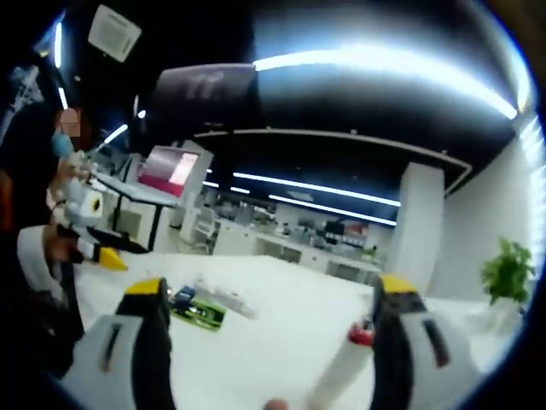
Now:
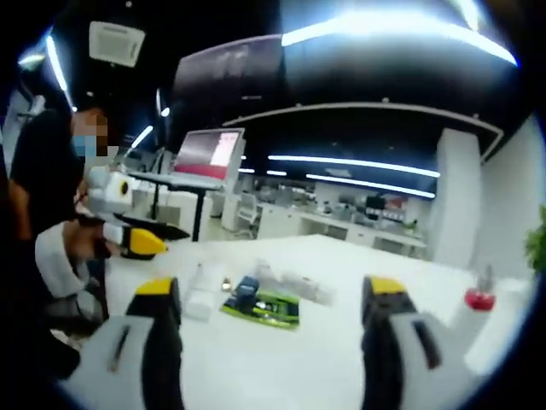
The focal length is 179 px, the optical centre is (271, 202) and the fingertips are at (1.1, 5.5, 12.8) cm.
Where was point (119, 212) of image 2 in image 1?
[90, 225]
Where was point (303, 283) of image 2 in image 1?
[231, 297]
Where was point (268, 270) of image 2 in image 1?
[202, 283]
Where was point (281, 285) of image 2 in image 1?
[213, 296]
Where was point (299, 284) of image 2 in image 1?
[228, 297]
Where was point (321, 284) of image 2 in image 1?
[247, 300]
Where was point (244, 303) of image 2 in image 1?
[179, 306]
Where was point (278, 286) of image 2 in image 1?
[210, 297]
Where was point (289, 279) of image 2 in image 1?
[220, 293]
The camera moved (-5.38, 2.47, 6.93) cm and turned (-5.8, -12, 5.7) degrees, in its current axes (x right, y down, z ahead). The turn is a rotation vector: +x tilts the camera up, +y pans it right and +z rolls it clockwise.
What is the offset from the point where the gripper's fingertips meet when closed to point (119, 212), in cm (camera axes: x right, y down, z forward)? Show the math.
Same point in image 1: (90, 225)
Lens distortion: too large to triangulate
Estimated depth ≈ 20.8 cm
Right of the camera ≈ -24.3 cm
Down from the camera ≈ 1.5 cm
Offset = (right, down, depth) − fingertips = (-24.3, 1.5, 20.8) − (1.1, 5.5, 12.8) = (-25.4, -4.0, 8.0) cm
Between the fingers? no
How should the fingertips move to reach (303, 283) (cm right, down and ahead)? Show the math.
Same point in image 1: (231, 297)
Lens distortion: too large to triangulate
Estimated depth ≈ 32.0 cm
Right of the camera ≈ 6.2 cm
Down from the camera ≈ 15.7 cm
Offset = (right, down, depth) − fingertips = (6.2, 15.7, 32.0) − (1.1, 5.5, 12.8) = (5.1, 10.2, 19.2) cm
Between the fingers? no
